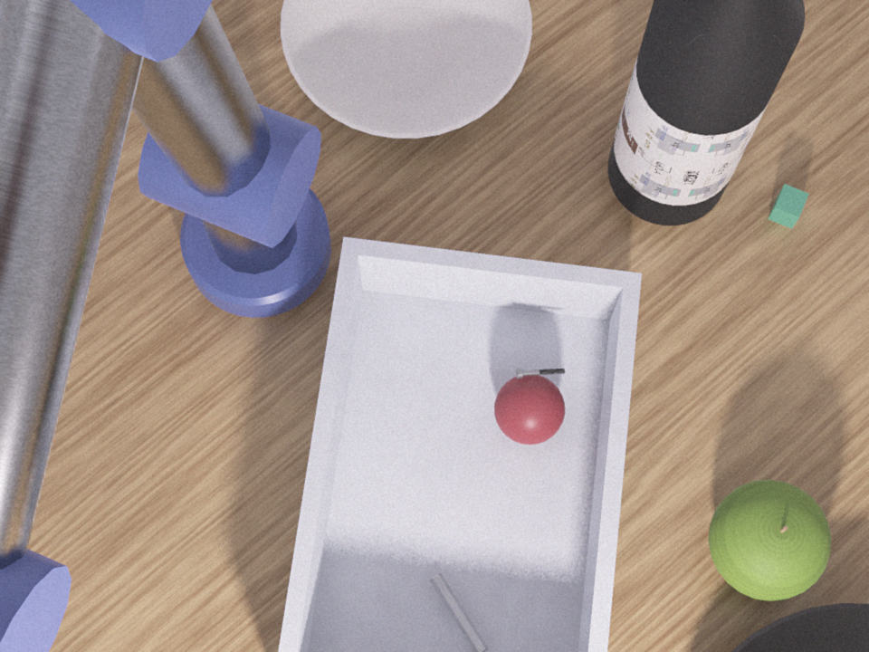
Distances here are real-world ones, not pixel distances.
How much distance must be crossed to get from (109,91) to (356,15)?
0.531 metres

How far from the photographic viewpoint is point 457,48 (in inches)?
43.12

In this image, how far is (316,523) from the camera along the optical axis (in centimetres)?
91.6

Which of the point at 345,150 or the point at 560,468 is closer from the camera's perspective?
the point at 560,468

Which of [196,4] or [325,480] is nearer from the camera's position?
[196,4]

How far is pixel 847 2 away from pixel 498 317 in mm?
371

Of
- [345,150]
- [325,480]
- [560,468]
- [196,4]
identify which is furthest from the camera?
[345,150]

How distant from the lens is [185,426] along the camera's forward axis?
101.2 centimetres

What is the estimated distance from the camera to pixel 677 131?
2.998 ft

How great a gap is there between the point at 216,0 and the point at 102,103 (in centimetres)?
54.2

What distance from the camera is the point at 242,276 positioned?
1008 mm

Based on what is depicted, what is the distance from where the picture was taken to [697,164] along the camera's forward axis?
37.47 inches

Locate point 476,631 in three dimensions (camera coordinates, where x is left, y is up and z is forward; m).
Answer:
(-0.028, -0.202, 0.962)

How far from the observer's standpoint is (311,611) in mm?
954

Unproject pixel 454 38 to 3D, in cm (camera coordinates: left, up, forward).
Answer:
(-1.5, 21.7, 109.8)

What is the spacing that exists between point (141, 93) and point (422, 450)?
387 mm

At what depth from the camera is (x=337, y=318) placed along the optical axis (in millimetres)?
957
